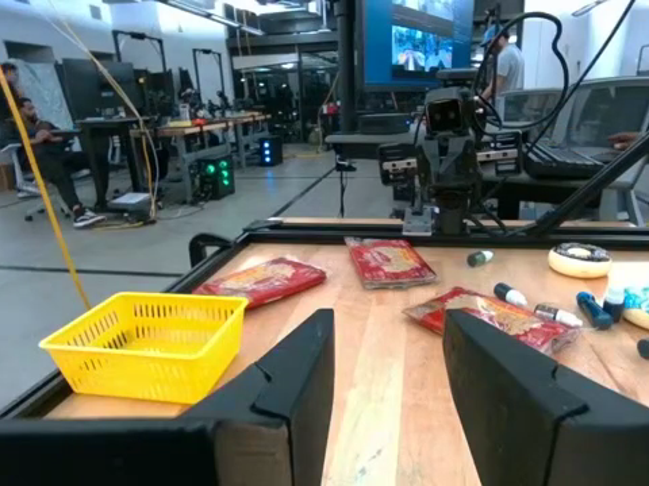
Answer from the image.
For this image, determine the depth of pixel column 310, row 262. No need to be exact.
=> 70 centimeters
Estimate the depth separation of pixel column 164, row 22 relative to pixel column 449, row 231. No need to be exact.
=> 438 centimeters
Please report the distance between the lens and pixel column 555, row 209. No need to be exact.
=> 70 centimeters
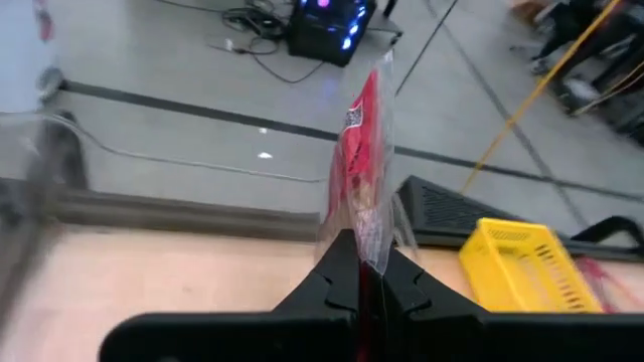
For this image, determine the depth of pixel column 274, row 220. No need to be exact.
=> 30 centimeters
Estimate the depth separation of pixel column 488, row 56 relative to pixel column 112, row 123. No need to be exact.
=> 230 centimeters
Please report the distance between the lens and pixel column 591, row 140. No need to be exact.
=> 318 centimeters
